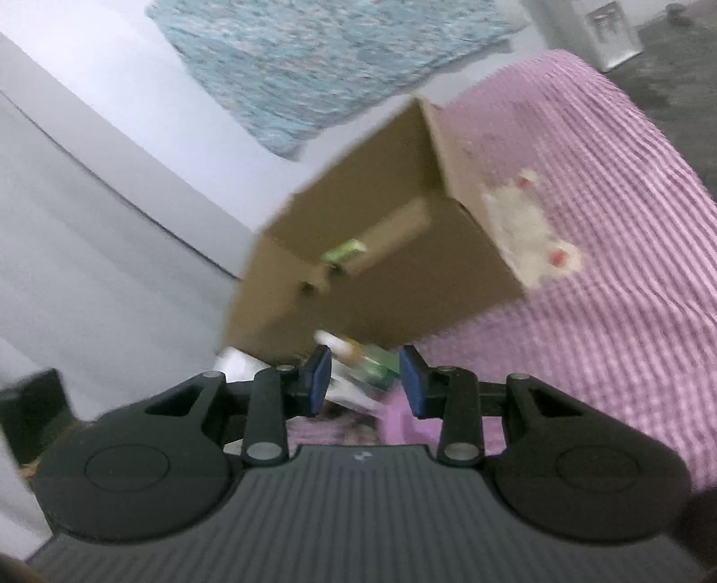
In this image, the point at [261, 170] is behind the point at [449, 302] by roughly 45.2 inches.
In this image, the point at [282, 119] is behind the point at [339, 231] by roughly 37.4 inches.
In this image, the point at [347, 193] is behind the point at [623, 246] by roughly 9.6 inches.
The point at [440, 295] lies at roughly 10.9 inches from the camera.
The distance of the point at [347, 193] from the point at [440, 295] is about 9.7 inches.
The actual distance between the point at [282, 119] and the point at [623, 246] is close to 62.2 inches.
